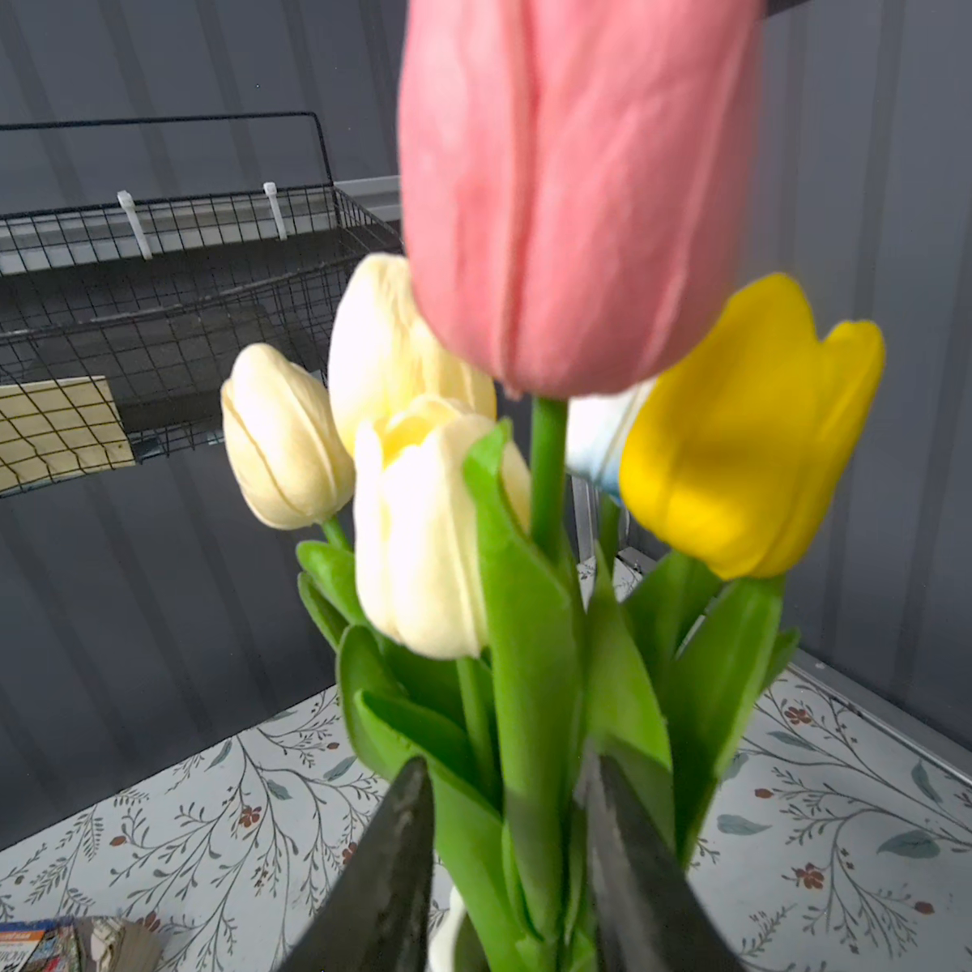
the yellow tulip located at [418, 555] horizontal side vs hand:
left
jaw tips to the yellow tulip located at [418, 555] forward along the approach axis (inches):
0.4
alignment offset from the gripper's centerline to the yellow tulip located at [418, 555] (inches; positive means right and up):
(-0.7, 1.5)
